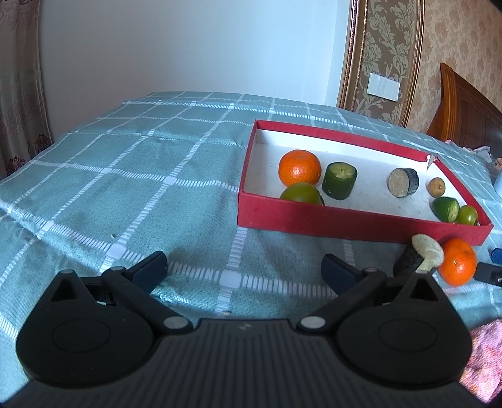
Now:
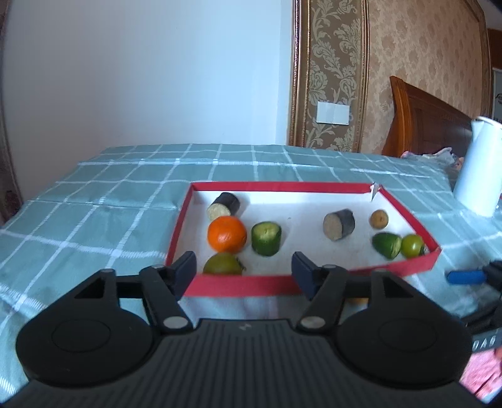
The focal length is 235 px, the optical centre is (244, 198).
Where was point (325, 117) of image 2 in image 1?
[376, 90]
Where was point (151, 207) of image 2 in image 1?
[208, 141]
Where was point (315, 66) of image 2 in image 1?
[370, 38]
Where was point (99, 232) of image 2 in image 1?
[149, 160]
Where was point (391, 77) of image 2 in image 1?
[441, 64]
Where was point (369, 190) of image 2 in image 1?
[425, 159]
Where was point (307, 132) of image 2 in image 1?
[357, 102]
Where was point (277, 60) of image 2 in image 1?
[333, 27]
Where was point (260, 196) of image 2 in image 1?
[324, 144]
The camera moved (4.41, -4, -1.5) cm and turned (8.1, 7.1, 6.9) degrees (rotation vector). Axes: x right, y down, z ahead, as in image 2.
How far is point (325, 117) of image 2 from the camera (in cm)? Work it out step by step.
In image 1: (376, 90)
Lens distortion: too large to triangulate
Depth by eye ≈ 89.2 cm
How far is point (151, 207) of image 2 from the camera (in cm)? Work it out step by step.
In image 1: (208, 141)
Lens distortion: too large to triangulate
Depth by eye ≈ 34.3 cm
